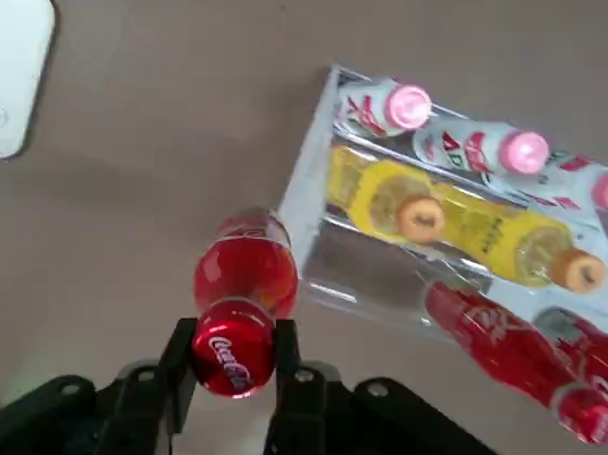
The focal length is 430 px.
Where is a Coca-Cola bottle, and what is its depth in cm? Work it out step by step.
Location: (245, 282)
Opposite edges: (195, 301), (292, 303)
Size in the image = sqrt((292 - 195)**2 + (303 - 301)**2) = 97 px
Physical size ~ 4.2 cm
Depth = focal length * physical size / size in the image = 430 * 4.2 / 97 = 18.6 cm
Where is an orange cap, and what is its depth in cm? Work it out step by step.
Location: (577, 271)
Opposite edges: (569, 290), (587, 252)
Size in the image = sqrt((587 - 569)**2 + (290 - 252)**2) = 42 px
Physical size ~ 2.9 cm
Depth = focal length * physical size / size in the image = 430 * 2.9 / 42 = 29.7 cm
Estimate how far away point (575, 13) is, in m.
0.556
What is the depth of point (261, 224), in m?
0.218
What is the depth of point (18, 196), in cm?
57.0
